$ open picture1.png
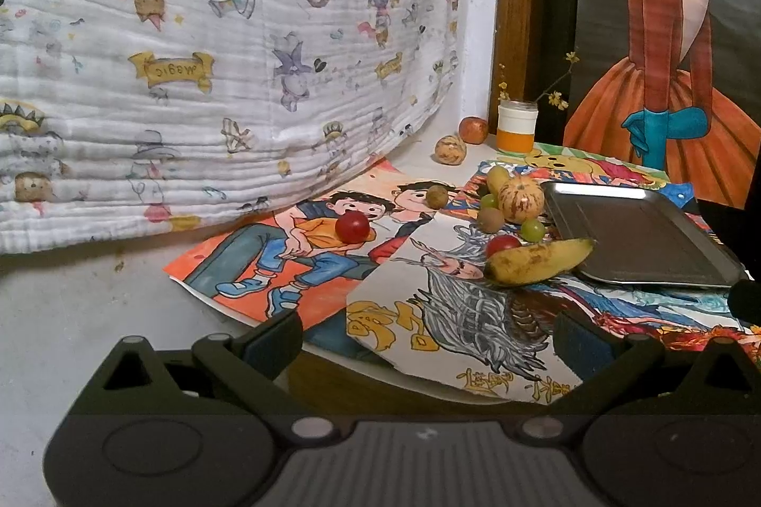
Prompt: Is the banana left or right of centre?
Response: Right

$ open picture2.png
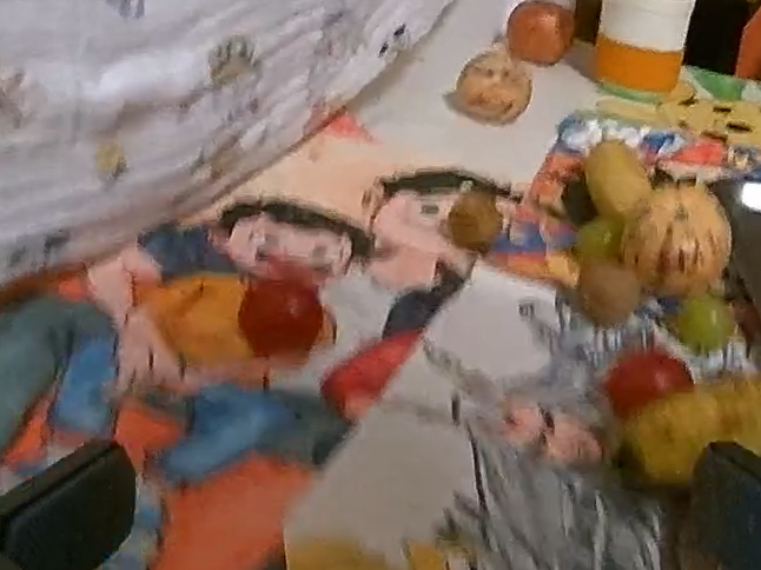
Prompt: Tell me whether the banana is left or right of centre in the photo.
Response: Right

